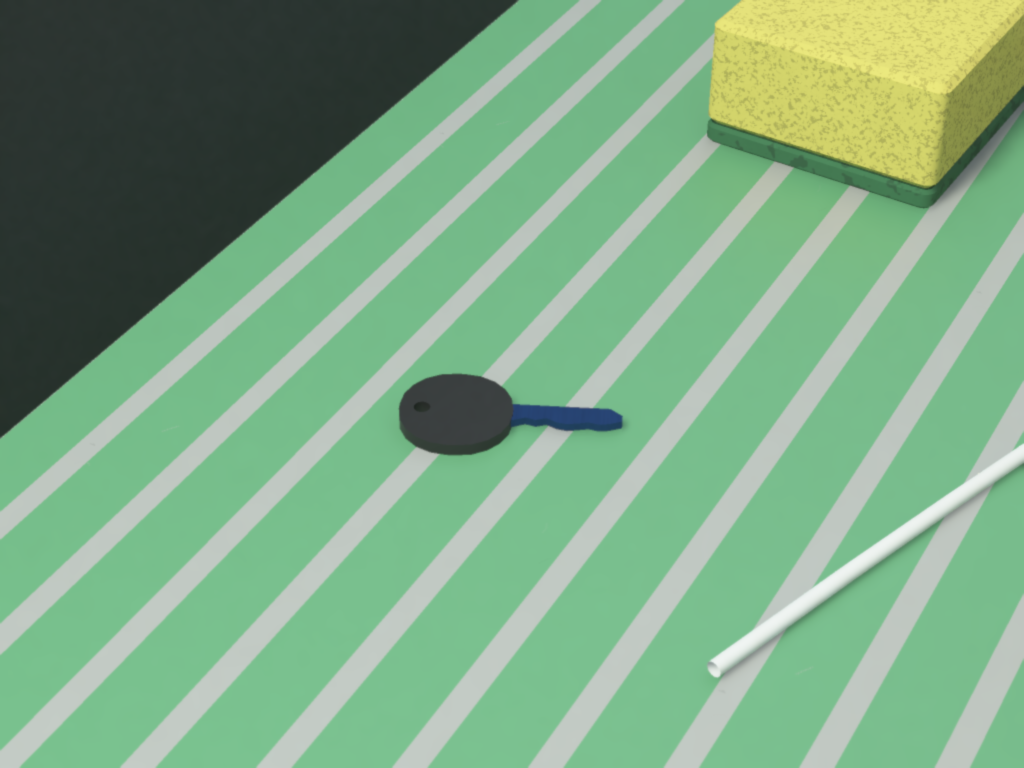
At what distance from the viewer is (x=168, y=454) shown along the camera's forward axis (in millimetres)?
477

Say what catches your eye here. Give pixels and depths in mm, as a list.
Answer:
- key (482,415): 484 mm

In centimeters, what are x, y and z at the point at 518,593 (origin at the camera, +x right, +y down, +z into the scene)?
(0.1, 4.5, 44.1)

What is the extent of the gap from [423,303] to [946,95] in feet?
0.489

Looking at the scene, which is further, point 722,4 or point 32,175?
point 32,175

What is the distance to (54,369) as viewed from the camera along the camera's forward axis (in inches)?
29.76

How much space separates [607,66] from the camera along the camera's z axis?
623mm

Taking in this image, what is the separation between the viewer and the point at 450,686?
41.9 centimetres

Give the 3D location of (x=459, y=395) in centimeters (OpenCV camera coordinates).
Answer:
(-1.3, 0.3, 49.0)

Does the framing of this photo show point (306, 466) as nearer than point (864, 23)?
Yes

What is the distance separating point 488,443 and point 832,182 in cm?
15.2

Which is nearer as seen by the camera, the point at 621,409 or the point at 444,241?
the point at 621,409

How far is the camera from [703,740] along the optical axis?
0.408 m

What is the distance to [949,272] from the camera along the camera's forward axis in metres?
0.538

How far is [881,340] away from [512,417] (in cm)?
9.9

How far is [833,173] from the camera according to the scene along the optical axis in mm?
570

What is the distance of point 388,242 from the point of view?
54.7 cm
